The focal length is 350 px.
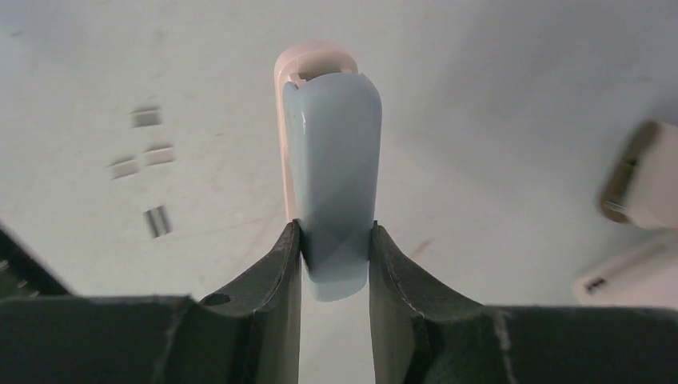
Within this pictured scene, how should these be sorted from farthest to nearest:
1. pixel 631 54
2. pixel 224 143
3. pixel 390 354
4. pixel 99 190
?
1. pixel 99 190
2. pixel 224 143
3. pixel 631 54
4. pixel 390 354

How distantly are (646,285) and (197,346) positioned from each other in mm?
306

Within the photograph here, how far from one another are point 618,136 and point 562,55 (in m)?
0.066

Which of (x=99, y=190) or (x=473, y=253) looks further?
(x=99, y=190)

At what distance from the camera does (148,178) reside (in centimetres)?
31.4

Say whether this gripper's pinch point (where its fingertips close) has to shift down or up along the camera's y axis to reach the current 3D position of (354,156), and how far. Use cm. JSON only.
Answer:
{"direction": "up", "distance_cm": 2.8}

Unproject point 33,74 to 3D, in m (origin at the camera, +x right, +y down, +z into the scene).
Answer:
(-0.296, -0.112, 0.327)

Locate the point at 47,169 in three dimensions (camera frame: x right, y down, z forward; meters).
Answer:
(-0.292, -0.023, 0.338)

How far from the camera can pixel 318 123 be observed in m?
0.103

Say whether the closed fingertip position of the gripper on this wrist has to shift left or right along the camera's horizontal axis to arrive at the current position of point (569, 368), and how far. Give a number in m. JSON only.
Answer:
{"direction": "right", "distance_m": 0.021}

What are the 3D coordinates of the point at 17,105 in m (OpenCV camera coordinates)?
(-0.320, -0.086, 0.336)

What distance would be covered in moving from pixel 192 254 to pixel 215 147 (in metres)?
0.101

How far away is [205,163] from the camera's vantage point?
299 millimetres

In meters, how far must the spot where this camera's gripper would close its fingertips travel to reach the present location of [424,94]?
0.150

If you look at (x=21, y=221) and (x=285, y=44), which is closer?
(x=285, y=44)

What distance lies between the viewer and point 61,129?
32.8 centimetres

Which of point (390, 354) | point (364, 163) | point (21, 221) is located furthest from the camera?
point (21, 221)

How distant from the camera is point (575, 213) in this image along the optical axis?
0.792 ft

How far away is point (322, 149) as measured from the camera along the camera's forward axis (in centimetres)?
10.8

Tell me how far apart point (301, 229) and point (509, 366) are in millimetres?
104

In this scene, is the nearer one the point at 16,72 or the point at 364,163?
the point at 364,163

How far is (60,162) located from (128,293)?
14.5 centimetres

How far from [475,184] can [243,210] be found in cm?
18.9

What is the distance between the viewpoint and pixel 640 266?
23.6 centimetres

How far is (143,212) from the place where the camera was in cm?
32.0

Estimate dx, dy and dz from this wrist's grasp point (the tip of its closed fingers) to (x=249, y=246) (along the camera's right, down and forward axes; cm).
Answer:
(-7.9, 3.1, 15.1)

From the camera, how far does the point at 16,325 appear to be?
0.104 feet
